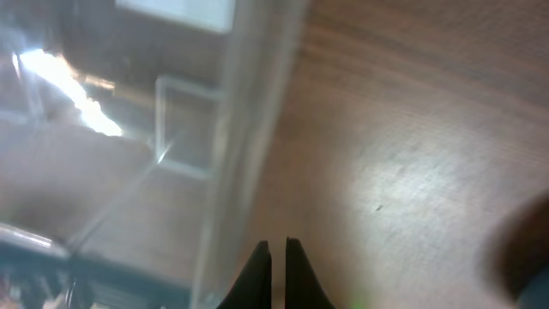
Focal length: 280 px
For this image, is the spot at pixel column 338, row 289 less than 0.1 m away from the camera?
No
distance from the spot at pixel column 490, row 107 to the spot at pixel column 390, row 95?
About 0.061 m.
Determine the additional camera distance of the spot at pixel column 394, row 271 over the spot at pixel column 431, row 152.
by 0.075 m
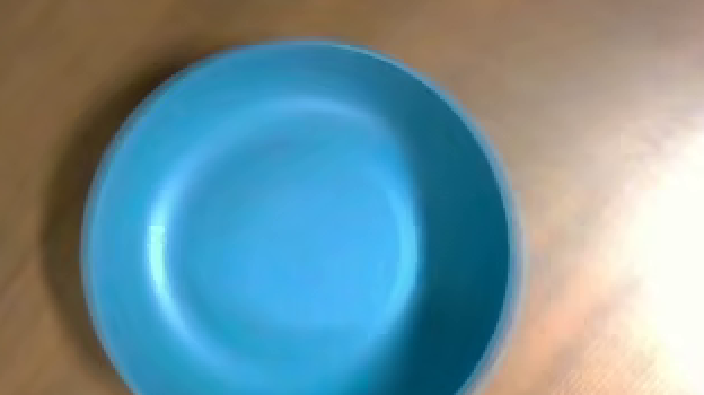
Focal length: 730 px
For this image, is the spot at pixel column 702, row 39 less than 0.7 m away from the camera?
Yes
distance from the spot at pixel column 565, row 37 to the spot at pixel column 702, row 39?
About 0.065 m.
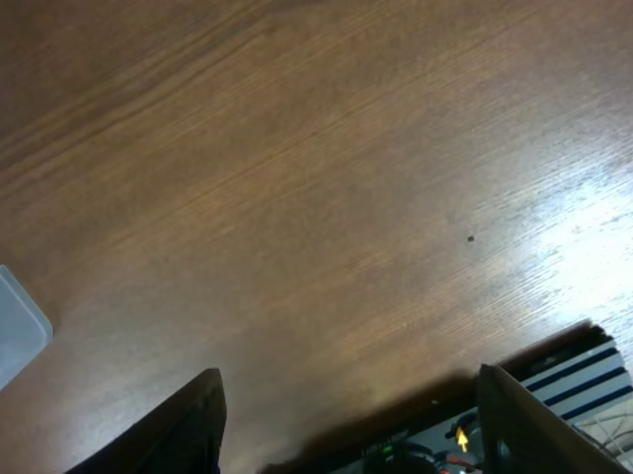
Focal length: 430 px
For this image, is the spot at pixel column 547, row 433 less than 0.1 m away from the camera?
Yes
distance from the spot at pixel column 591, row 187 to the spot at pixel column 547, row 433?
About 0.308 m.
